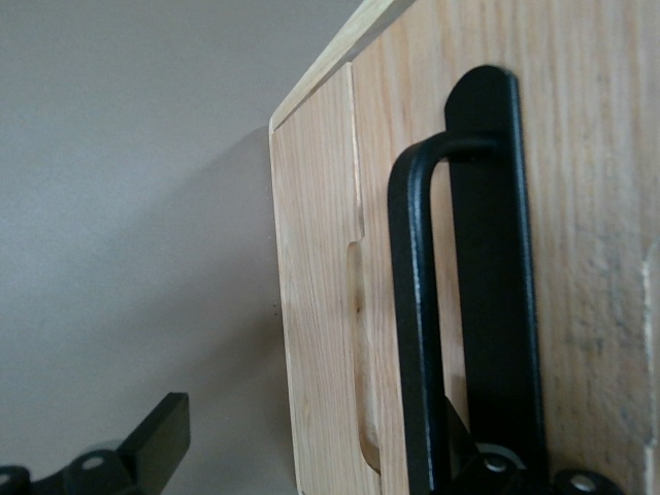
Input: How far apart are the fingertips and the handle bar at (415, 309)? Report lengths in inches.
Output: The gap is 3.2 in.
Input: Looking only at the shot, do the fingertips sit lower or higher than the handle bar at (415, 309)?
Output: The fingertips are lower in the shot.
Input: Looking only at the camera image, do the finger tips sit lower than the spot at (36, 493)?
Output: No.
